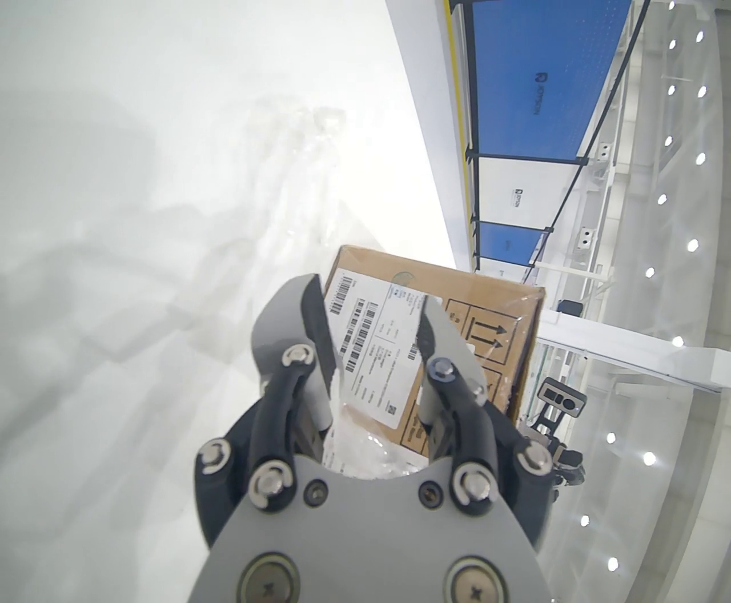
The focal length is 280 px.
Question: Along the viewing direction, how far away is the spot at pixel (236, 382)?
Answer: 0.18 m

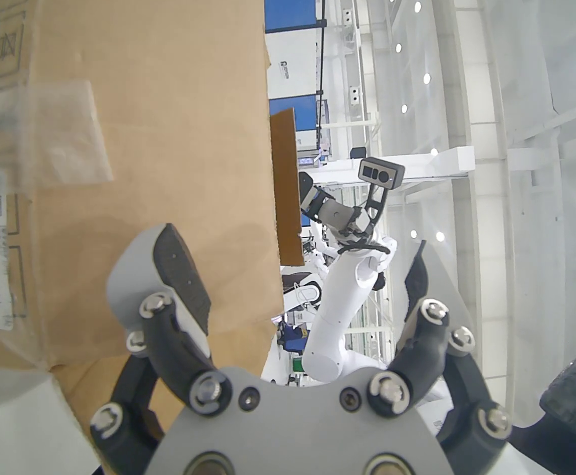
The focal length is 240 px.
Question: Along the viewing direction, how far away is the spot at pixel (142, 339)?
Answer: 0.08 m

